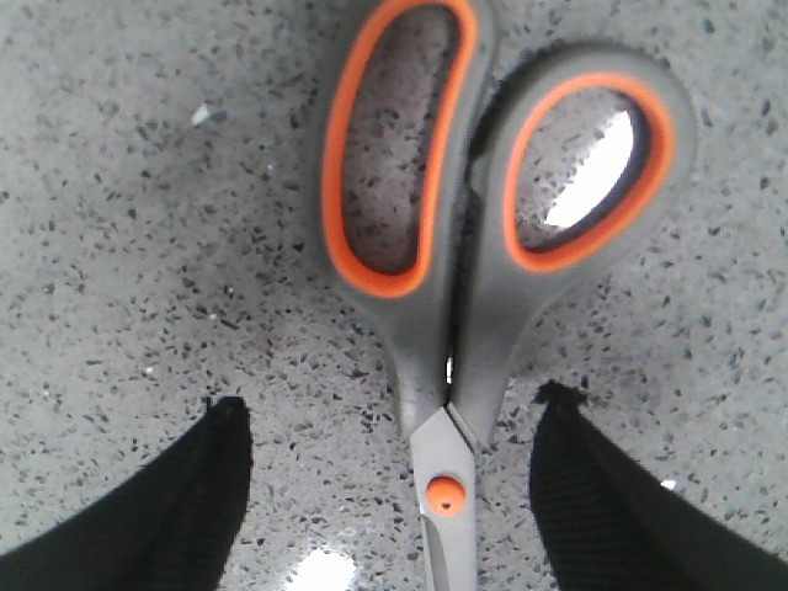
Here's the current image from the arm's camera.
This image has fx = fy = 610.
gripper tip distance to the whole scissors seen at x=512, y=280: 4.3 centimetres
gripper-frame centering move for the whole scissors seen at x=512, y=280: right by 2.6 centimetres; up by 2.4 centimetres
